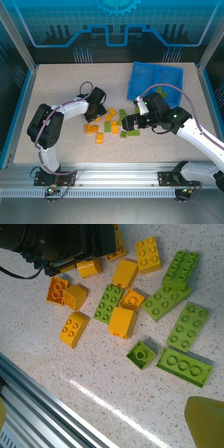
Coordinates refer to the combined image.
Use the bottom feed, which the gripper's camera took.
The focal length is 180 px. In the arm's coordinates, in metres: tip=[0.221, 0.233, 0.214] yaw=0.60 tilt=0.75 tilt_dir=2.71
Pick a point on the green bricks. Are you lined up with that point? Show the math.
Green bricks: at (184, 366)
Where the gripper would land if lowered straight down: (152, 380)
Error right in the picture ≈ 0.044 m
Error up in the picture ≈ 0.020 m
Picture right, in the arm's axes = (cos(yaw), sin(yaw)) = (cos(0.60), sin(0.60)) = (0.825, 0.565)
Picture up, in the arm's axes = (-sin(yaw), cos(yaw)) = (-0.565, 0.825)
Move = error right × picture right + error up × picture up = 0.044 × (0.825, 0.565) + 0.020 × (-0.565, 0.825) = (0.025, 0.041) m
Target = tip + move = (0.221, 0.233) + (0.025, 0.041) = (0.246, 0.274) m
Length of the move = √(0.025² + 0.041²) = 0.048 m
Lined up (within 0.02 m)? 0.048 ≥ 0.02, so no
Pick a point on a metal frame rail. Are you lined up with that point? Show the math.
Metal frame rail: at (11, 382)
Where the gripper would land if lowered straight down: (152, 380)
Error right in the picture ≈ -0.302 m
Error up in the picture ≈ -0.011 m
Picture right, in the arm's axes = (cos(yaw), sin(yaw)) = (cos(0.60), sin(0.60)) = (0.825, 0.565)
Picture up, in the arm's axes = (-sin(yaw), cos(yaw)) = (-0.565, 0.825)
Move = error right × picture right + error up × picture up = -0.302 × (0.825, 0.565) + (-0.011) × (-0.565, 0.825) = (-0.243, -0.180) m
Target = tip + move = (0.221, 0.233) + (-0.243, -0.180) = (-0.022, 0.053) m
Length of the move = √((-0.243)² + (-0.180)²) = 0.302 m
Lined up (within 0.02 m)? 0.302 ≥ 0.02, so no
